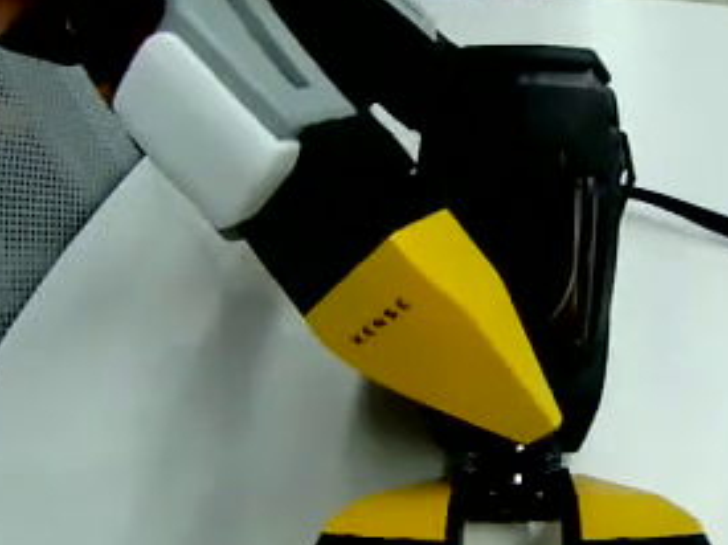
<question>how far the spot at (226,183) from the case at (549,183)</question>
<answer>6.0cm.</answer>
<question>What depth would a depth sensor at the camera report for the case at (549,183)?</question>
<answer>10.3cm.</answer>
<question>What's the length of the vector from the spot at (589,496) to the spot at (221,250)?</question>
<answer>17.6cm.</answer>
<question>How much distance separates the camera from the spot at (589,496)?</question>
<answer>9.3cm.</answer>
